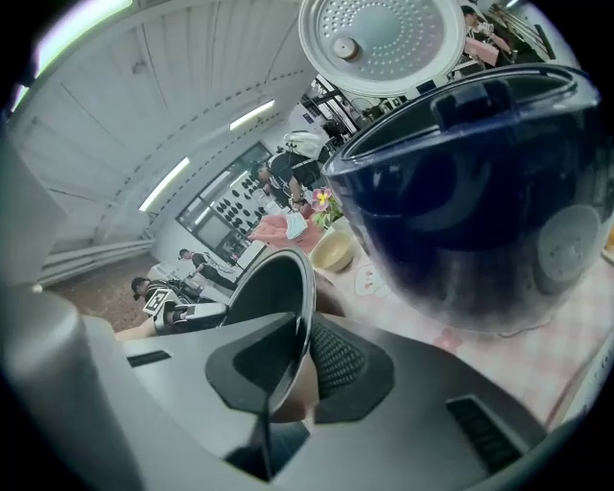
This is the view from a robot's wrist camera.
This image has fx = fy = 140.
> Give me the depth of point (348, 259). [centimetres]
About 33 cm.
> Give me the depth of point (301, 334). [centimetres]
About 10 cm.
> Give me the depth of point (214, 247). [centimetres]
About 385 cm.
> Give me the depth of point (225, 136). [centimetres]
About 287 cm.
